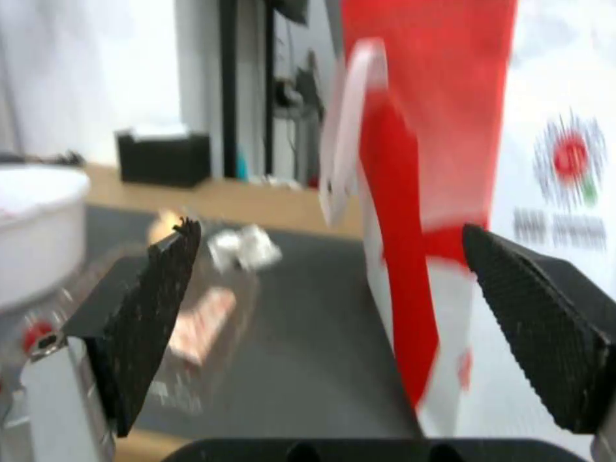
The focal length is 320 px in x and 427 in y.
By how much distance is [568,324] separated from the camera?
0.248 ft

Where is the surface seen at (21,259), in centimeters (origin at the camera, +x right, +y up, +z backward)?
(-34.7, -2.6, -38.0)

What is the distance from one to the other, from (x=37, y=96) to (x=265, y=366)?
1087 millimetres

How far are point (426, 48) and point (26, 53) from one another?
3.958 ft

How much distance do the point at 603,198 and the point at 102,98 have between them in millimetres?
1124

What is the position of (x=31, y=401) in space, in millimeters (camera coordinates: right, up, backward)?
(-54, -25, -62)

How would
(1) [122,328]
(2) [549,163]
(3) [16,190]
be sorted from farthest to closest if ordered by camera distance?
1. (3) [16,190]
2. (2) [549,163]
3. (1) [122,328]

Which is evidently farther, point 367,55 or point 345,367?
point 345,367

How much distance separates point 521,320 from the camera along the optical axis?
0.093 meters

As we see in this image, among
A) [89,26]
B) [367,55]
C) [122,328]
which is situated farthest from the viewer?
[89,26]

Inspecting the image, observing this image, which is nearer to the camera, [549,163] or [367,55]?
[549,163]

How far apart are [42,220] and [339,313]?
382 millimetres

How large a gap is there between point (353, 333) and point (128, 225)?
0.477m

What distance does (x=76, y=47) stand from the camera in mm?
908

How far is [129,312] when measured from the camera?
0.269ft

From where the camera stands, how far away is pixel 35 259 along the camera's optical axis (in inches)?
15.52

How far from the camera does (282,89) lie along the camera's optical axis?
7.050ft

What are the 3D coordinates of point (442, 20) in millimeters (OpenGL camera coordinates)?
(83, 98, -196)

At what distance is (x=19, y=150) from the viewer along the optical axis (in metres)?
1.013

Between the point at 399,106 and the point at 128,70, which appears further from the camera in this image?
the point at 128,70

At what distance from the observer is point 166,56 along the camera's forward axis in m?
0.882

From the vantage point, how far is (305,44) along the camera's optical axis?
104.49 inches

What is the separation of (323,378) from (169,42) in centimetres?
84.2
